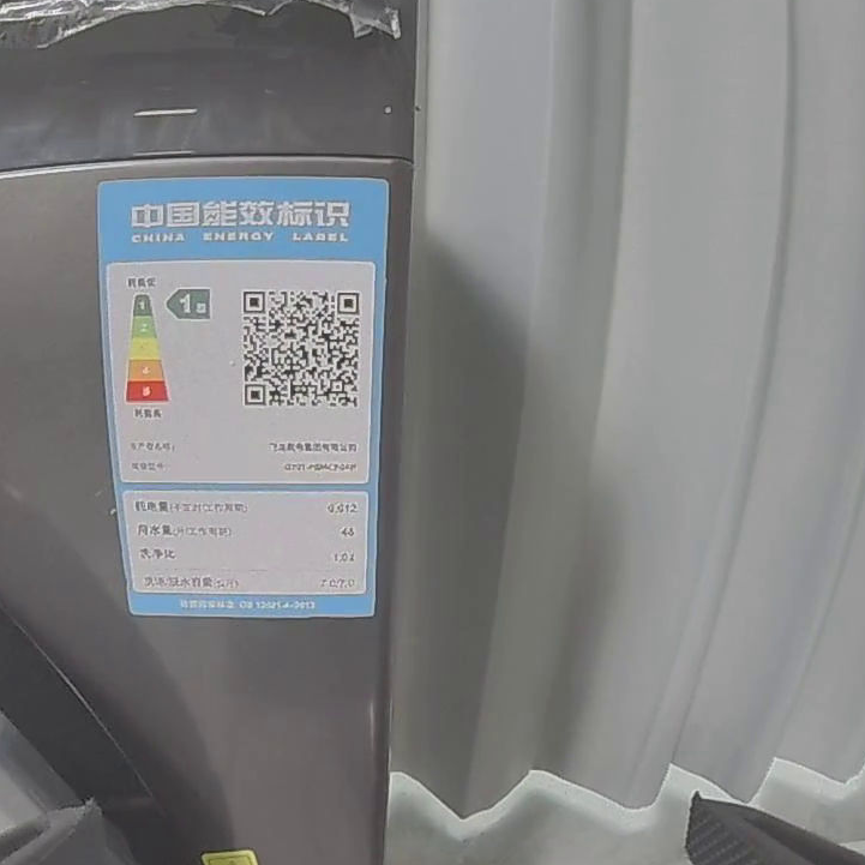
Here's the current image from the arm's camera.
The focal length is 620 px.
1. Before I do anything, I need to know how wide the blue label at (x=245, y=400) is. Give it in centimetres. Tell me briefly.
Around 6.6 cm across.
2. What distance separates the blue label at (x=245, y=400) from the camera in centimetres? Answer in a sentence.
It's about 14.5 cm away.
